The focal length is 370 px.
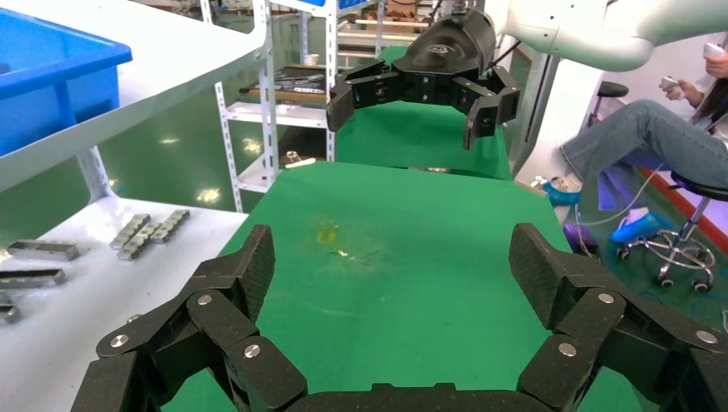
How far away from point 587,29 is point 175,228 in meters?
0.820

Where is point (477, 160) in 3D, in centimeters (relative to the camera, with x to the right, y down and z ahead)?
(40.6, -18.2, 134.4)

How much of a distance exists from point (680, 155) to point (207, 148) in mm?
2635

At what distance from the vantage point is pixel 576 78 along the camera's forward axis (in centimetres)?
156.4

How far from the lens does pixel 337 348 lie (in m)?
0.460

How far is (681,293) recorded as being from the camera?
1.735 m

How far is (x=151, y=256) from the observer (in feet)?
2.412

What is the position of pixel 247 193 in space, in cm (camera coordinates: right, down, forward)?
(-64.2, -9.4, 204.6)

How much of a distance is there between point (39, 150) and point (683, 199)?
297.6 cm

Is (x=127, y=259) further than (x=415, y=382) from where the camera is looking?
Yes

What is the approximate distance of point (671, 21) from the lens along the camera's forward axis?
0.465m

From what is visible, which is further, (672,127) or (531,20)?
(672,127)

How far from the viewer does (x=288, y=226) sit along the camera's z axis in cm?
65.7

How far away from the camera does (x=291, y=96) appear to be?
4.879ft

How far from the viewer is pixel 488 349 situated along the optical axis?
47.2 centimetres

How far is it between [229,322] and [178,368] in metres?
0.021

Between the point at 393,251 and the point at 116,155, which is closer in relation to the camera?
the point at 393,251
